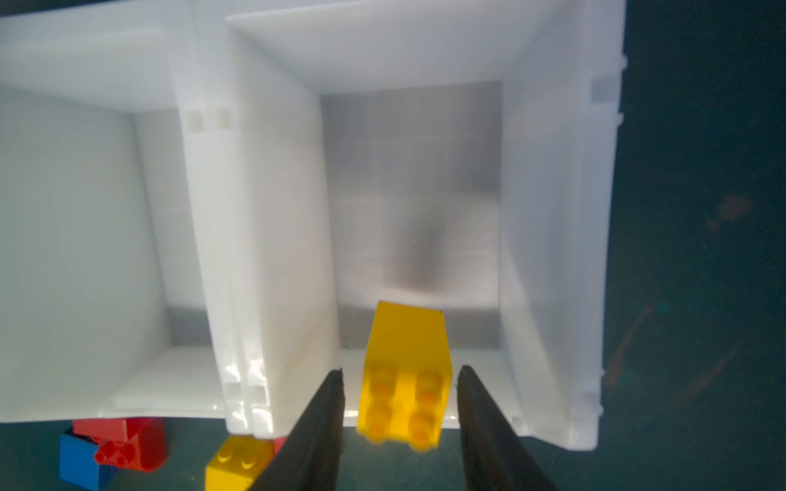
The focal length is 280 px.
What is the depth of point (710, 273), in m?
0.154
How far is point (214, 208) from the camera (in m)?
0.092
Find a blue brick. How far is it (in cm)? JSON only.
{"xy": [80, 471], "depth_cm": 20.4}
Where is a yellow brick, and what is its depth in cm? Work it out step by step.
Position in the image: (407, 370)
Opposite edges: (364, 370), (449, 384)
Size in pixels = √((449 - 364)² + (384 - 370)²) = 86 px
Actual size ≈ 3.1 cm
Depth = focal length × actual size / size in pixels = 280 × 3.1 / 86 = 10.1 cm
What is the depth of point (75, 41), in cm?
9.2
